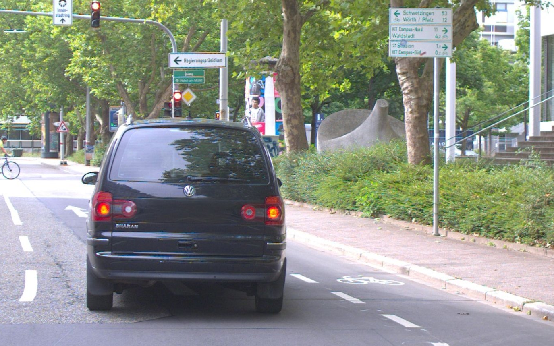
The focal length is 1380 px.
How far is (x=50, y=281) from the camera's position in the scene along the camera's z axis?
14.8m

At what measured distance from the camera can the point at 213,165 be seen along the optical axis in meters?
11.5

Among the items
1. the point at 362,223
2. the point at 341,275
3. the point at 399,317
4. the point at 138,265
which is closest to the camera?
the point at 138,265

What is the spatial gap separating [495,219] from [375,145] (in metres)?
11.6

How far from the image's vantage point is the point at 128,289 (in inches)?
473

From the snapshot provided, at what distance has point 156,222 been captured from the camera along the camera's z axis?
11.4 meters

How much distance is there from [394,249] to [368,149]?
920cm

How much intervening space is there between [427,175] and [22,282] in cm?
1152

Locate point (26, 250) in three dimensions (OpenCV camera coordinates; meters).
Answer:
(-3.41, 1.05, 18.70)

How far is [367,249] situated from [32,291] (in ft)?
23.2

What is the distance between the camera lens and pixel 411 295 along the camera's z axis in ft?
48.5

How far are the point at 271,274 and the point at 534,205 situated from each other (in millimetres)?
8657

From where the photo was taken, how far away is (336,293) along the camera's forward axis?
14396 millimetres

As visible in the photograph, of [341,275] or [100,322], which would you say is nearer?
[100,322]

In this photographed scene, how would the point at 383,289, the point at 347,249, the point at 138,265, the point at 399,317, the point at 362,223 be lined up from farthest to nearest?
the point at 362,223, the point at 347,249, the point at 383,289, the point at 399,317, the point at 138,265

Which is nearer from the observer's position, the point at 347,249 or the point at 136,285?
the point at 136,285

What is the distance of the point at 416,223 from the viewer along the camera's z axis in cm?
2364

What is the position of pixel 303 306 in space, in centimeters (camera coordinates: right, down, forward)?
(26, 127, 1326)

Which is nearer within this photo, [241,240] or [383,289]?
[241,240]

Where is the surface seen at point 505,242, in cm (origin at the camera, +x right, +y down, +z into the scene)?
(323, 98, 1967)

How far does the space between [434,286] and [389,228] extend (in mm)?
7613

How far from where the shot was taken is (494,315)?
43.0 ft

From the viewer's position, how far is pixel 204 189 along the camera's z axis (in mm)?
11365
